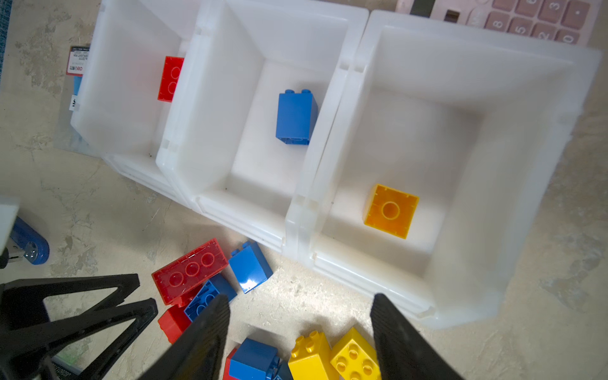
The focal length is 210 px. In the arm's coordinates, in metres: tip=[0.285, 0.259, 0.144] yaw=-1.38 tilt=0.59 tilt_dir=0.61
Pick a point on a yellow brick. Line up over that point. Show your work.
Yellow brick: pixel (309, 360)
Spot straight below the gripper: (325, 260)
Offset right in the image ~ -0.018 m
Offset up in the image ~ -0.087 m
Image right, in the arm's axes = (cos(yaw), sin(yaw)) = (cos(-1.38), sin(-1.38)) = (0.190, -0.982)
Image up, in the arm's axes = (-sin(yaw), cos(yaw)) = (0.982, 0.190)
Move = offset right * image right + offset up * image up = -0.018 * (0.190, -0.982) + (-0.087) * (0.982, 0.190) = (-0.089, 0.001) m
New position = tip + move = (0.285, 0.259) + (-0.089, 0.001) = (0.196, 0.260) m
Length of the move = sqrt((-0.089)**2 + 0.001**2) = 0.089 m
Lined up to begin with (within 0.02 m)? 0.089 >= 0.02, so no
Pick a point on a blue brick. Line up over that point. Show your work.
Blue brick: pixel (250, 265)
Spot straight below the gripper: (325, 260)
Offset right in the image ~ -0.084 m
Offset up in the image ~ -0.017 m
Image right, in the arm's axes = (cos(yaw), sin(yaw)) = (cos(-1.38), sin(-1.38)) = (0.190, -0.982)
Image up, in the arm's axes = (-sin(yaw), cos(yaw)) = (0.982, 0.190)
Move = offset right * image right + offset up * image up = -0.084 * (0.190, -0.982) + (-0.017) * (0.982, 0.190) = (-0.033, 0.079) m
New position = tip + move = (0.285, 0.259) + (-0.033, 0.079) = (0.252, 0.338) m
Length of the move = sqrt((-0.033)**2 + 0.079**2) = 0.086 m
Lined up to begin with (within 0.02 m)? 0.086 >= 0.02, so no
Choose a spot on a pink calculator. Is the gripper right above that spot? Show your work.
Pink calculator: pixel (539, 17)
Spot straight below the gripper: (325, 260)
Offset right in the image ~ 0.164 m
Offset up in the image ~ 0.176 m
Image right, in the arm's axes = (cos(yaw), sin(yaw)) = (cos(-1.38), sin(-1.38)) = (0.190, -0.982)
Image up, in the arm's axes = (-sin(yaw), cos(yaw)) = (0.982, 0.190)
Move = offset right * image right + offset up * image up = 0.164 * (0.190, -0.982) + 0.176 * (0.982, 0.190) = (0.204, -0.128) m
New position = tip + move = (0.285, 0.259) + (0.204, -0.128) = (0.489, 0.131) m
Length of the move = sqrt(0.204**2 + (-0.128)**2) = 0.241 m
Lined up (within 0.02 m)? 0.241 >= 0.02, so no
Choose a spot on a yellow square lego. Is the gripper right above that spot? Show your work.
Yellow square lego: pixel (391, 205)
Spot straight below the gripper: (325, 260)
Offset right in the image ~ 0.051 m
Offset up in the image ~ 0.042 m
Image right, in the arm's axes = (cos(yaw), sin(yaw)) = (cos(-1.38), sin(-1.38)) = (0.190, -0.982)
Image up, in the arm's axes = (-sin(yaw), cos(yaw)) = (0.982, 0.190)
Move = offset right * image right + offset up * image up = 0.051 * (0.190, -0.982) + 0.042 * (0.982, 0.190) = (0.051, -0.042) m
New position = tip + move = (0.285, 0.259) + (0.051, -0.042) = (0.336, 0.217) m
Length of the move = sqrt(0.051**2 + (-0.042)**2) = 0.066 m
Lined up (within 0.02 m)? 0.066 >= 0.02, so no
